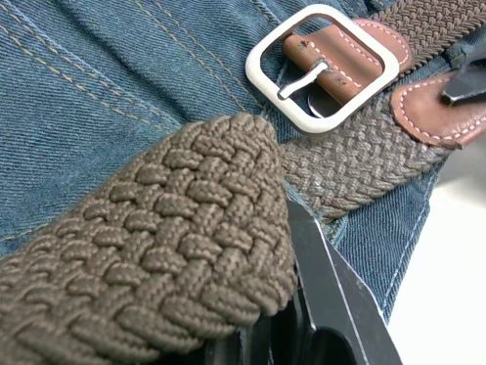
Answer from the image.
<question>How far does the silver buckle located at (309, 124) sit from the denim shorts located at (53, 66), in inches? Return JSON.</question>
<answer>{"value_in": 3.0}</answer>
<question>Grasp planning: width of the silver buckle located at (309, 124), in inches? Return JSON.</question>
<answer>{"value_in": 1.5}</answer>
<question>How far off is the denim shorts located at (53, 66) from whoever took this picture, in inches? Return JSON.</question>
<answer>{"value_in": 4.2}</answer>
